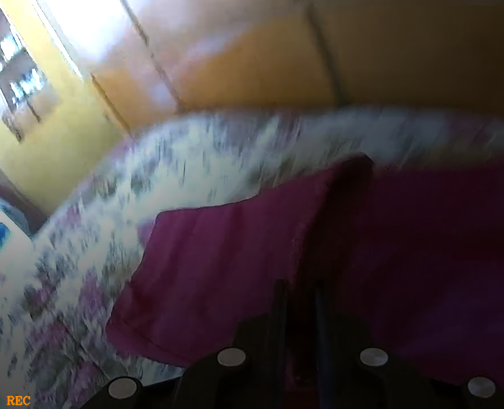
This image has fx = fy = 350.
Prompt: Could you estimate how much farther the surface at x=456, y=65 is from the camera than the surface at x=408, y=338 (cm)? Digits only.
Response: 12.2

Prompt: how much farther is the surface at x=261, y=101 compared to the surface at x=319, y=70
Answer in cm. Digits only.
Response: 12.1

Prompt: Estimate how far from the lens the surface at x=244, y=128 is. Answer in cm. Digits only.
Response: 49.9

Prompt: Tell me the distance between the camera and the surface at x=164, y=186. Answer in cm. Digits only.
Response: 47.3

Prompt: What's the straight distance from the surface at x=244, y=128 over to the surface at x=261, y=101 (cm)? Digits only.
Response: 9.4

